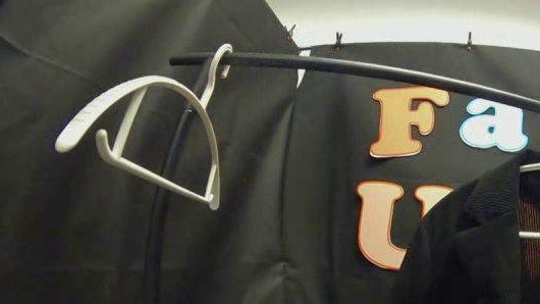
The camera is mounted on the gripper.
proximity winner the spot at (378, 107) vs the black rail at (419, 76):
The black rail at (419, 76).
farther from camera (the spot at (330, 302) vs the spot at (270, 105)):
The spot at (270, 105).
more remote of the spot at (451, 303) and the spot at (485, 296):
The spot at (451, 303).
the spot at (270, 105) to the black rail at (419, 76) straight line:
84.7 centimeters.
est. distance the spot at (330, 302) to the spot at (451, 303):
81.1 centimeters.
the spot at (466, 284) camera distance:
26.9 centimeters.
